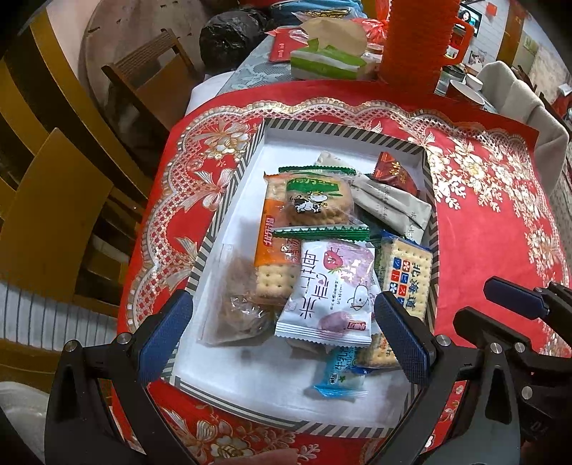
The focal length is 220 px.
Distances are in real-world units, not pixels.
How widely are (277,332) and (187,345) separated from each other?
0.401 feet

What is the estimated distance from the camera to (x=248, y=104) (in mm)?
342

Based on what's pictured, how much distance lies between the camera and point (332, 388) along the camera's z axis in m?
0.153

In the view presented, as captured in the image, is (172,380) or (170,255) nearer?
(172,380)

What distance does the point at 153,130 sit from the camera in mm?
596

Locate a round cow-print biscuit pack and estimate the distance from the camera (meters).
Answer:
(315, 200), 0.145 meters

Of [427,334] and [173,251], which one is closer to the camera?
[427,334]

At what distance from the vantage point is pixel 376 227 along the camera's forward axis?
0.727 feet

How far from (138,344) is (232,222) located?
0.191m

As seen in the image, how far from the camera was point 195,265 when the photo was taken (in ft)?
0.619

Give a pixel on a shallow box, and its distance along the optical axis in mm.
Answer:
[232,187], 232 mm

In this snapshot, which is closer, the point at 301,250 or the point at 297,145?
the point at 301,250

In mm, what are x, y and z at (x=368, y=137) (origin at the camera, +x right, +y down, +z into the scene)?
(111, -127, 255)

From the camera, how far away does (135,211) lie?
0.581 metres

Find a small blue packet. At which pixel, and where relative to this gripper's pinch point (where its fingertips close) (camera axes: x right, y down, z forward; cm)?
(340,376), offset (4.7, 8.2, 2.1)

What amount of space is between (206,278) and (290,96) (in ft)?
1.069

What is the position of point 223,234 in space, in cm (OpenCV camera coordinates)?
(-6.5, -0.1, 23.3)

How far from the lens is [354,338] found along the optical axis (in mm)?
129

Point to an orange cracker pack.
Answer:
(275, 258)

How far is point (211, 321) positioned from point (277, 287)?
8.2 centimetres

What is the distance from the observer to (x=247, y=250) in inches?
9.03
